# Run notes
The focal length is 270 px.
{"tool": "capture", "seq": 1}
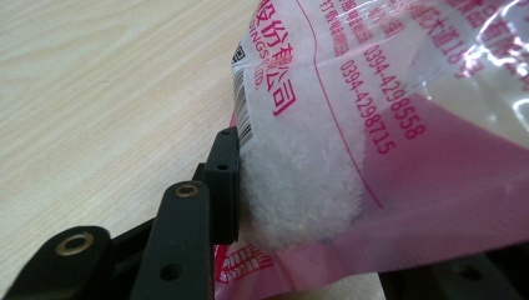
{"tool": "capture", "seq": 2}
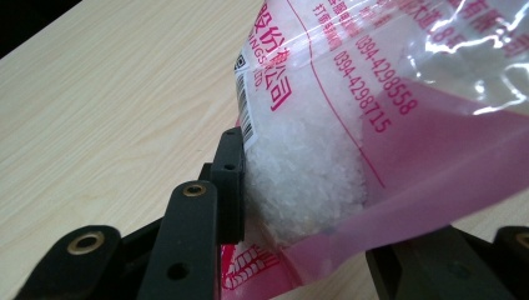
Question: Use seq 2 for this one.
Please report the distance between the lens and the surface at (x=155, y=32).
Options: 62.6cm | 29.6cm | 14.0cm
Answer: 29.6cm

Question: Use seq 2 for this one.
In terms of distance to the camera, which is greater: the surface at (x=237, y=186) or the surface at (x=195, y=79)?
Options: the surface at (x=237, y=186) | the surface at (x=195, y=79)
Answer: the surface at (x=195, y=79)

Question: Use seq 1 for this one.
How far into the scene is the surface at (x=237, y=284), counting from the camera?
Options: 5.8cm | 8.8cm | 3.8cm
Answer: 8.8cm

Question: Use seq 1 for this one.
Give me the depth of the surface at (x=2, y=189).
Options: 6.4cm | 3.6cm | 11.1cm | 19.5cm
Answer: 11.1cm

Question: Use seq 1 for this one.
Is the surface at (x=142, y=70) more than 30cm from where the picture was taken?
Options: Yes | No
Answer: No

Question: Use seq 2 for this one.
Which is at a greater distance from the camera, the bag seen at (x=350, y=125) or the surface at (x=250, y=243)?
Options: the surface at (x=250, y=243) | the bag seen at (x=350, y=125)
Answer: the surface at (x=250, y=243)

